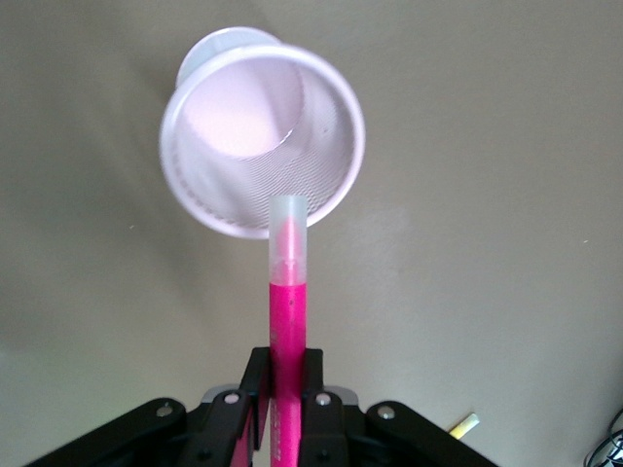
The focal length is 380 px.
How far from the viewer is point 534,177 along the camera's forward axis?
1.184 feet

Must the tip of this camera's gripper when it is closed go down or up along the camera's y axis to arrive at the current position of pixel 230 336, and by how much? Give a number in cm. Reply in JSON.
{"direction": "down", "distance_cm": 3.8}

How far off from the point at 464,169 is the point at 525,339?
12.91 inches

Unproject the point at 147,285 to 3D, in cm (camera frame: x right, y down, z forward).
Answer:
(-13.7, 4.1, 30.8)

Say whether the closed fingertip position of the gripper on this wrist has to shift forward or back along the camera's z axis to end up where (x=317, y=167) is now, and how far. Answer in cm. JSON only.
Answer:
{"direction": "forward", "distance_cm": 5.4}

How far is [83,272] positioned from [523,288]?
0.467m

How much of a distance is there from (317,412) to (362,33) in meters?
0.232

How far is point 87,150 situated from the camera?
240 mm

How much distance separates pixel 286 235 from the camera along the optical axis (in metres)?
0.147

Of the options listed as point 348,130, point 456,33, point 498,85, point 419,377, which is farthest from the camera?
point 419,377

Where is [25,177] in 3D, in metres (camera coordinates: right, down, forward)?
(-0.184, -0.037, 0.239)

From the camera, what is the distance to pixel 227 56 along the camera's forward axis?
14.7 centimetres

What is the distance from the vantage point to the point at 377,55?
25.8 cm

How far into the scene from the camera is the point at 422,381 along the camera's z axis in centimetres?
51.3

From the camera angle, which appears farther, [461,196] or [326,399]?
[461,196]

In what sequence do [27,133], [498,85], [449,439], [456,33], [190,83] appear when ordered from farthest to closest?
[498,85], [456,33], [27,133], [190,83], [449,439]

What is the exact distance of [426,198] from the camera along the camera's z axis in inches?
13.34

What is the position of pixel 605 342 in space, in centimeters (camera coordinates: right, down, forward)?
(47.8, 17.7, 61.0)

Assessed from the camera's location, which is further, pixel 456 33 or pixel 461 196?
pixel 461 196

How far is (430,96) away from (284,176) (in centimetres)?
13.7

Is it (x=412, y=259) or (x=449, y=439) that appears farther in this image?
(x=412, y=259)

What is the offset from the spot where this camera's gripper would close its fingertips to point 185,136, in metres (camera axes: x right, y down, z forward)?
(-0.062, -0.115, 0.049)

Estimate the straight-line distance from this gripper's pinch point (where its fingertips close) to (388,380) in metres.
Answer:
0.366

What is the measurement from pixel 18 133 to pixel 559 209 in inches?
18.58

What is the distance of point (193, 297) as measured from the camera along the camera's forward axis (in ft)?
1.075

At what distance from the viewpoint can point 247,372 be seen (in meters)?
0.137

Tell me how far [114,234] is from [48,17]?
13.9 centimetres
